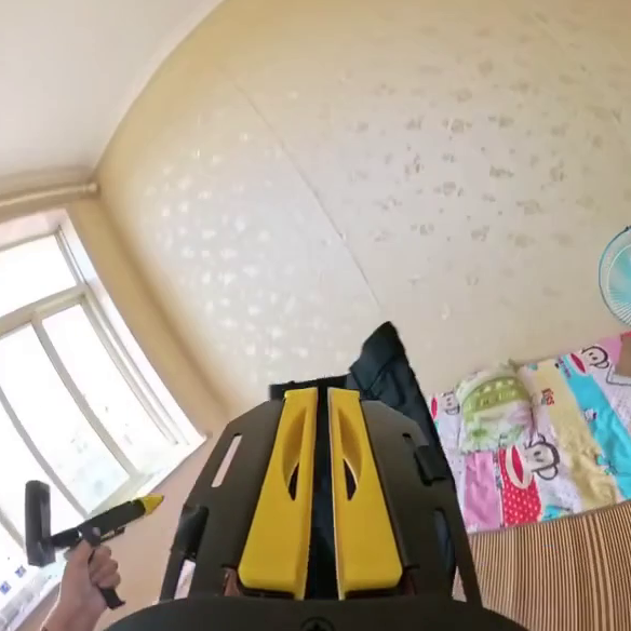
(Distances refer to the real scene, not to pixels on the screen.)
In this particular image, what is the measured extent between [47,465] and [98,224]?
58.65 inches

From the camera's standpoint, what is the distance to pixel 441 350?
1.106 metres

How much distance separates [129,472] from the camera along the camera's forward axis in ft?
4.272

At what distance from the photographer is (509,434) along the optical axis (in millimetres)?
708

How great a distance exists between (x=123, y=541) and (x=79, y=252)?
67.13 inches

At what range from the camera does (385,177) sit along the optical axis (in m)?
1.015

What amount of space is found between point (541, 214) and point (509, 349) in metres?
0.489

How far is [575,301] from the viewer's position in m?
0.835

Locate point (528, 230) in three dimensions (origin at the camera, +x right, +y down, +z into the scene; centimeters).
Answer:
(68.3, -31.9, 85.7)

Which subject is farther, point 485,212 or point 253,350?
point 253,350

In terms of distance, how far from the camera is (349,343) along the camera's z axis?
127.6cm

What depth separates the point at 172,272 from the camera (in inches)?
63.08

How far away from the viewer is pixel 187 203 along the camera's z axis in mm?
1407

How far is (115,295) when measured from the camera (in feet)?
5.305

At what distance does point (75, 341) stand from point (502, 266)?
2139mm

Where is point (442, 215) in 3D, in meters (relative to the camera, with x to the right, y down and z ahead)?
(0.417, -0.354, 0.973)

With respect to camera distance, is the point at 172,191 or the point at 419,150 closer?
the point at 419,150

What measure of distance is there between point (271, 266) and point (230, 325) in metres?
0.417

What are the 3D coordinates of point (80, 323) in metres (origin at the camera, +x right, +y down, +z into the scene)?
(-1.440, -0.043, 1.566)

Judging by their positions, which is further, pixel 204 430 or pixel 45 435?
pixel 204 430

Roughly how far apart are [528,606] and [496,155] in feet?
3.794
